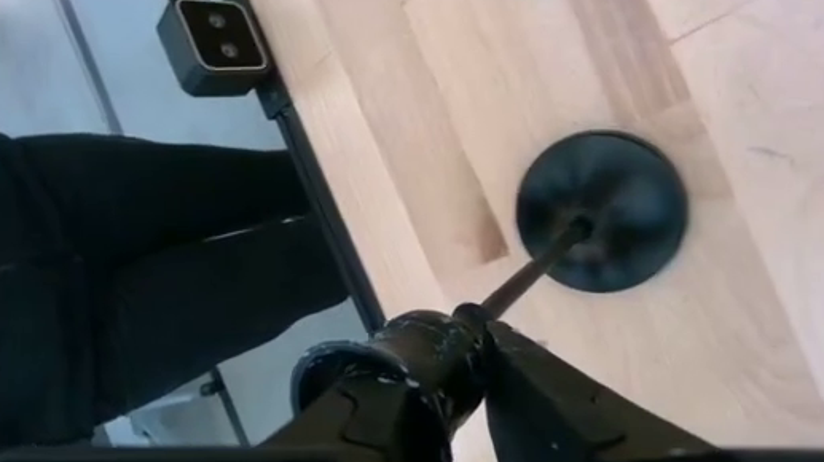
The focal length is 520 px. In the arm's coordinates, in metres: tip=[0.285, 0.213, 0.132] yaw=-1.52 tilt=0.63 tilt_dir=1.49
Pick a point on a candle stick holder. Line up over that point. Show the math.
Candle stick holder: at (603, 212)
Spot straight below the gripper: (605, 229)
Offset right in the image ≈ -0.002 m
Offset up in the image ≈ 0.007 m
Image right, in the arm's axes = (cos(yaw), sin(yaw)) = (cos(-1.52), sin(-1.52)) = (0.051, -0.999)
Image up, in the arm's axes = (-sin(yaw), cos(yaw)) = (0.999, 0.051)
Move = offset right × image right + offset up × image up = -0.002 × (0.051, -0.999) + 0.007 × (0.999, 0.051) = (0.007, 0.002) m
Target = tip + move = (0.285, 0.213) + (0.007, 0.002) = (0.292, 0.215) m
Length of the move = √(0.007² + 0.002²) = 0.007 m
Lined up to begin with (within 0.02 m)? 0.007 < 0.02, so yes
